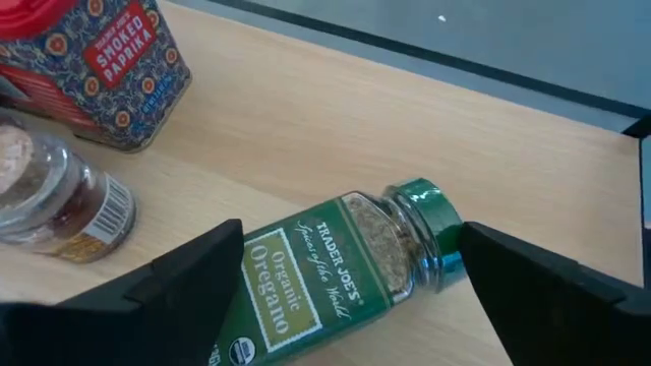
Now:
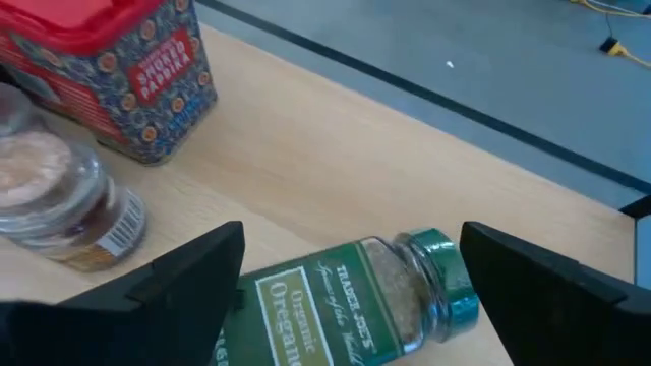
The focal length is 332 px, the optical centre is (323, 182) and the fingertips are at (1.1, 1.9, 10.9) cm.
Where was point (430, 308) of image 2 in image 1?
[419, 258]
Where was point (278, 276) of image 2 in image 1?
[257, 239]
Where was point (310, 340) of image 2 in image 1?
[294, 298]
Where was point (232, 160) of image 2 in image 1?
[215, 136]
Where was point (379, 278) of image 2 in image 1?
[363, 231]
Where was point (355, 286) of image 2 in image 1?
[337, 241]
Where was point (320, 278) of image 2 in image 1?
[301, 237]
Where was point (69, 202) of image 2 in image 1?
[43, 192]
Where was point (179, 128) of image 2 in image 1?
[154, 110]
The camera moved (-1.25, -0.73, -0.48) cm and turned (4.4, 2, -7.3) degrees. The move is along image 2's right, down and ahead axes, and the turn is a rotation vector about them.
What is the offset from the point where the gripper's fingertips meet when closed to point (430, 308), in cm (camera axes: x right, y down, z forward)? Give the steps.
In image 1: (419, 258)
Lens distortion: small
Without the rotation = (419, 258) rotated by (-4.4, -2, 7.3) degrees = (396, 296)
Shift in x = 396 - 430 = -34 px
Pixels from centre = 396 - 323 = 73 px
Depth = (focal length * move right - pixels from centre * move ahead) / shift = (332 * (-1.25) - 73 * (-0.48)) / (-34) = (-415 - (-35.04)) / (-34) = -379.96 / (-34) = 11.2 cm
Right of the camera = (x - centre x) * depth / focal length = (430 - 323) * 11.2 / 332 = 3.6 cm
Down from the camera = (y - centre y) * depth / focal length = (308 - 182) * 11.2 / 332 = 4.3 cm
Offset = (right, down, depth) - fingertips = (3.6, 4.3, 11.2) - (1.1, 1.9, 10.9) = (2.5, 2.4, 0.3) cm
Between the fingers? no
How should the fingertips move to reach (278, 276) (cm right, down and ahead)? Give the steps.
In image 1: (257, 239)
Lens distortion: small
Without the rotation = (257, 239) rotated by (-4.4, -2, 7.3) degrees = (235, 256)
Shift in x = 235 - 278 = -43 px
Pixels from centre = 235 - 323 = -88 px
Depth = (focal length * move right - pixels from centre * move ahead) / shift = (332 * (-1.25) - (-88) * (-0.48)) / (-43) = (-415 - 42.24) / (-43) = -457.24 / (-43) = 10.6 cm
Right of the camera = (x - centre x) * depth / focal length = (278 - 323) * 10.6 / 332 = -1.4 cm
Down from the camera = (y - centre y) * depth / focal length = (276 - 182) * 10.6 / 332 = 3.0 cm
Offset = (right, down, depth) - fingertips = (-1.4, 3.0, 10.6) - (1.1, 1.9, 10.9) = (-2.5, 1.1, -0.3) cm
Between the fingers? maybe
